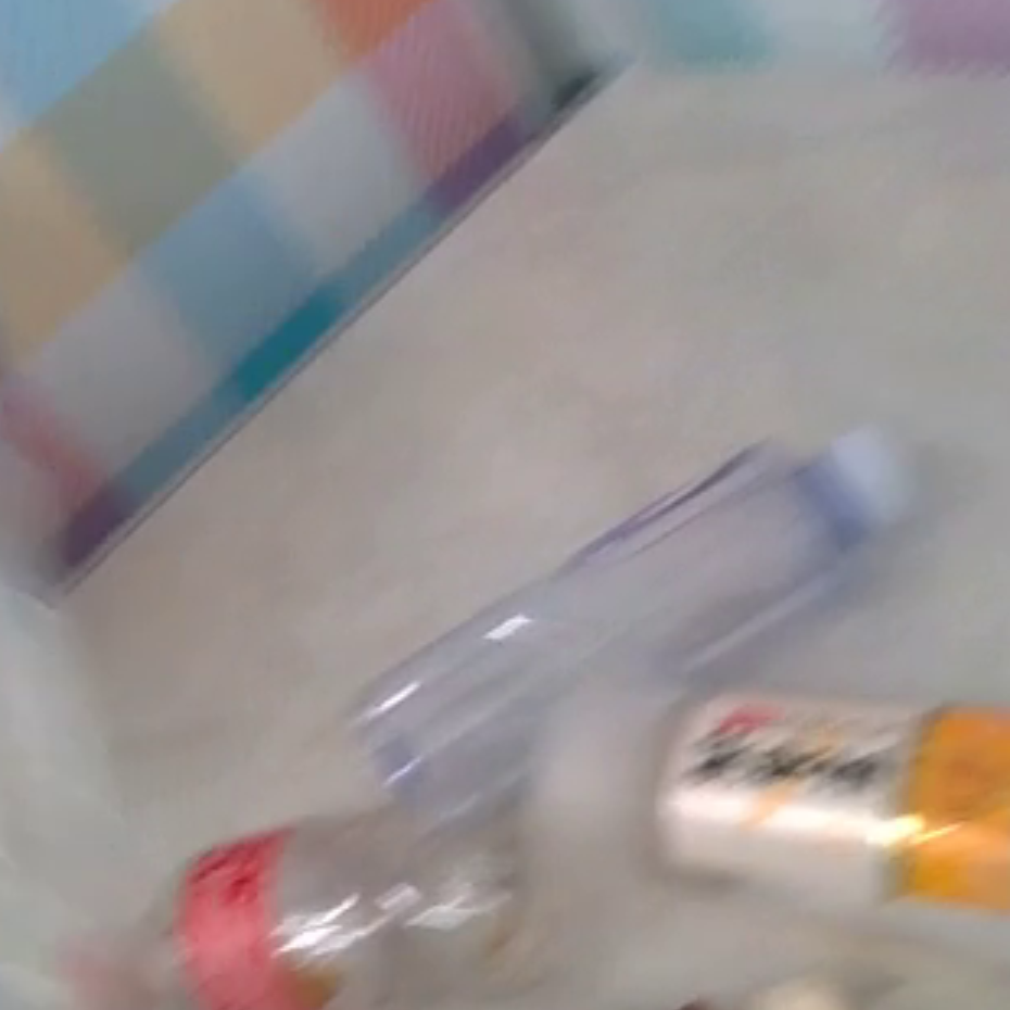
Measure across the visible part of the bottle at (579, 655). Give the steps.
Physical size ≈ 18.0 cm
Opposite edges: (383, 774), (903, 462)
Size in pixels = √((903 − 383)² + (774 − 462)²) = 606 px
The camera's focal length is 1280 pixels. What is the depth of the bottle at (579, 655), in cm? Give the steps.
Distance = focal length × physical size ÷ size in pixels = 1280 × 18.0 ÷ 606 = 38.0 cm
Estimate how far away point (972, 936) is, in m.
0.279
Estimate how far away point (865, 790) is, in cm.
28.7
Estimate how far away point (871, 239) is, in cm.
51.4
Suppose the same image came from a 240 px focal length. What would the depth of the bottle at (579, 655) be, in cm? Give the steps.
Distance = focal length × physical size ÷ size in pixels = 240 × 18.0 ÷ 606 = 7.1 cm
